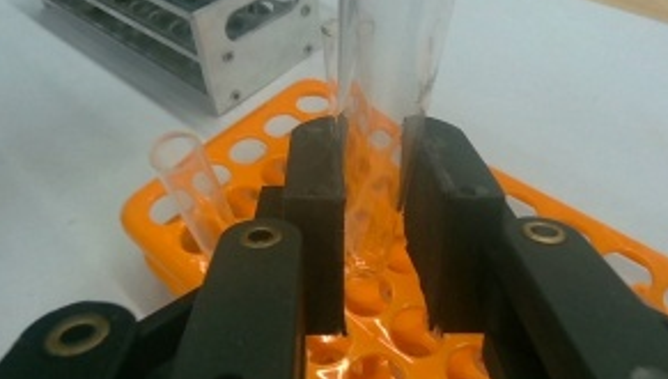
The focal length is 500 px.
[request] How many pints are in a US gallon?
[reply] There are 8 US pints in a US gallon.
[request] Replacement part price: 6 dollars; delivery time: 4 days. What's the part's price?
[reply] The replacement part costs 6 dollars.
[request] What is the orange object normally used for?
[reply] Holding test tubes upright
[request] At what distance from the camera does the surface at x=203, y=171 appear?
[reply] roughly 5.7 in
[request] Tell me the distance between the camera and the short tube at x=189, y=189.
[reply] roughly 5.7 in
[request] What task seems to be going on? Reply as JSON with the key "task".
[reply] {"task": "placing a clear tube in a rack or lifting it out"}
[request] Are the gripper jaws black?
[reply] Yes, they're black.
